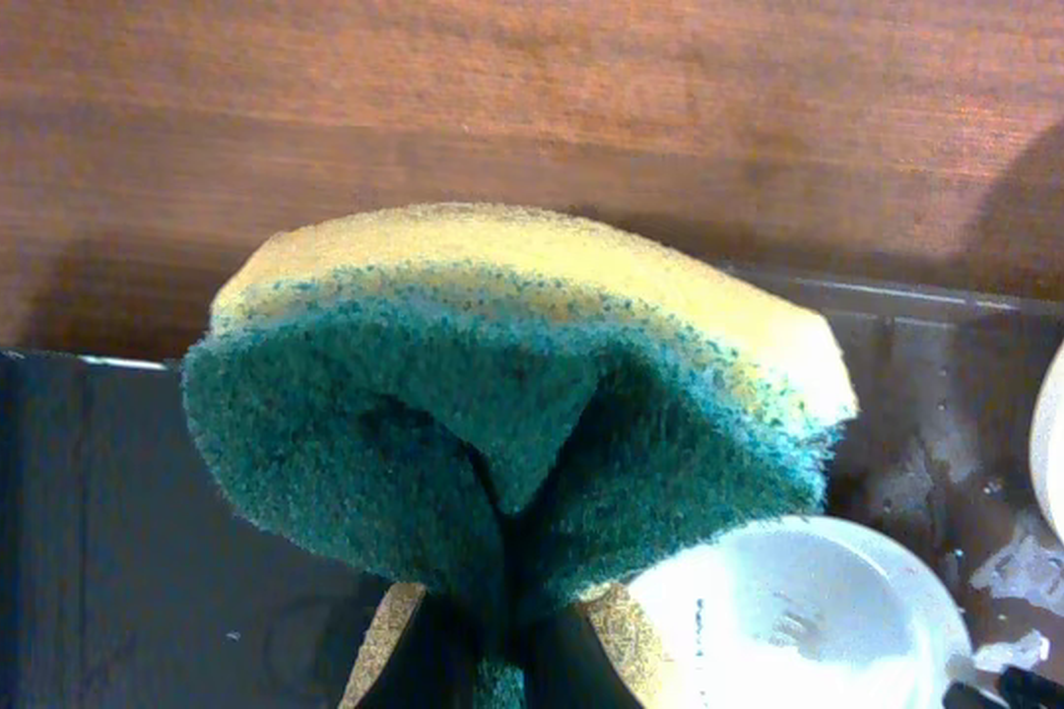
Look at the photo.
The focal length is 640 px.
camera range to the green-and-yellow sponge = 6.6 centimeters
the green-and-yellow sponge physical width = 5.6 centimeters
